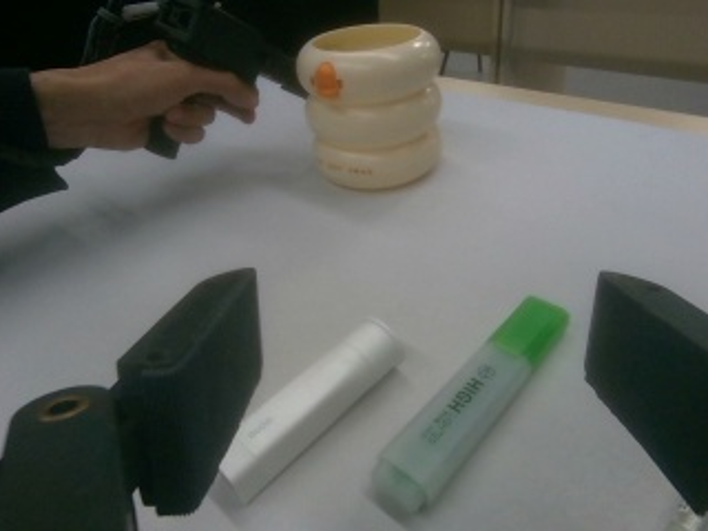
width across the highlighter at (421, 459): 2.3 centimetres.
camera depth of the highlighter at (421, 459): 17.4 centimetres.
